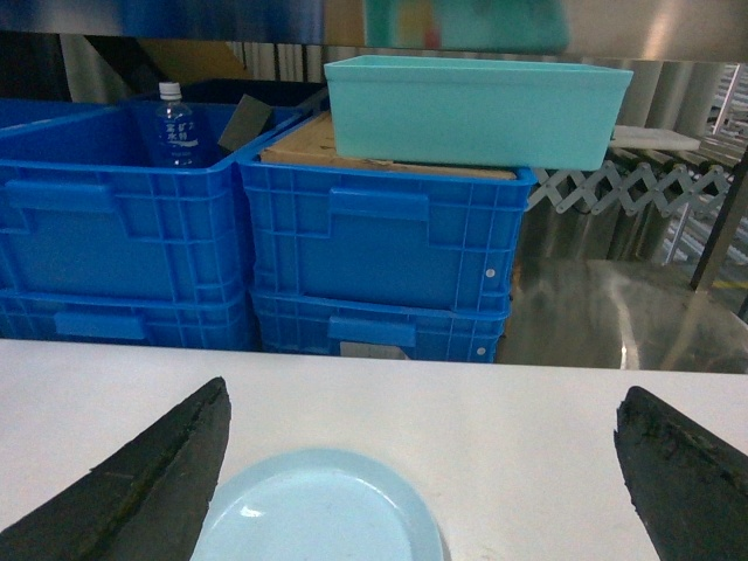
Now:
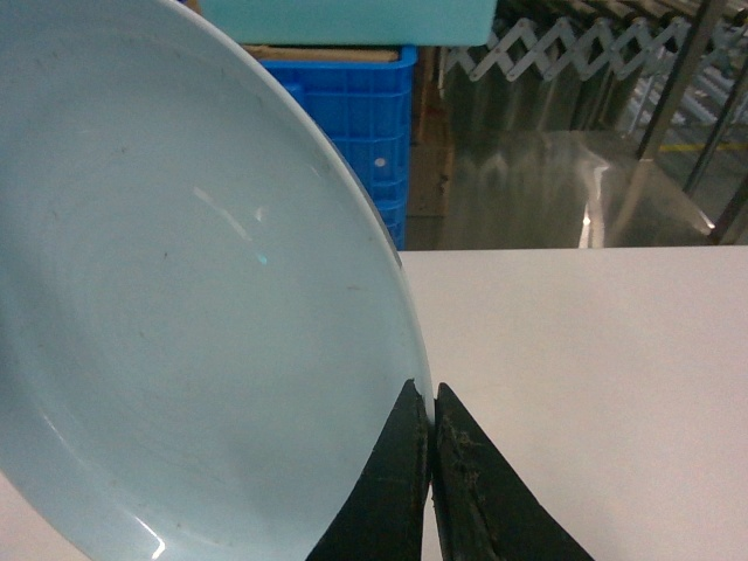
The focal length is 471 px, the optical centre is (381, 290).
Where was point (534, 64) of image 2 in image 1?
[582, 199]
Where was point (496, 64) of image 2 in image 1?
[546, 197]
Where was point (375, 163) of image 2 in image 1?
[486, 273]
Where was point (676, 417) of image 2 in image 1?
out of view
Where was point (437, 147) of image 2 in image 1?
hidden
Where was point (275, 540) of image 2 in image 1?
out of view
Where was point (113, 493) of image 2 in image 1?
out of view
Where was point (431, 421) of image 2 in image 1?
on the gripper
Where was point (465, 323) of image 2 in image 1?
[590, 446]
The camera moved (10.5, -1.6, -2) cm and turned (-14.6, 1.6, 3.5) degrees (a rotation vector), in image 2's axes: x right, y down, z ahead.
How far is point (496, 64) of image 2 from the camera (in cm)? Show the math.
Same point in image 1: (546, 197)
Lens distortion: small
With the camera's turn undone = (546, 197) rotated by (14.6, -1.6, -3.5) degrees = (535, 54)
Parallax in x = 535 - 496 = 39 px
Pixels from centre = 535 - 381 = 154 px
Depth = (focal length · move right - pixels from centre · move ahead) / parallax = (471 · 10.5 - 154 · (-2)) / 39 = (4945.5 - (-308)) / 39 = 5253.5 / 39 = 134.7 cm
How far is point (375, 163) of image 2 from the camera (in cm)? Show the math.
Same point in image 1: (486, 273)
Lens distortion: small
With the camera's turn undone = (486, 273) rotated by (14.6, -1.6, -3.5) degrees = (472, 143)
Parallax in x = 472 - 375 = 97 px
Pixels from centre = 472 - 381 = 91 px
Depth = (focal length · move right - pixels from centre · move ahead) / parallax = (471 · 10.5 - 91 · (-2)) / 97 = (4945.5 - (-182)) / 97 = 5127.5 / 97 = 52.9 cm
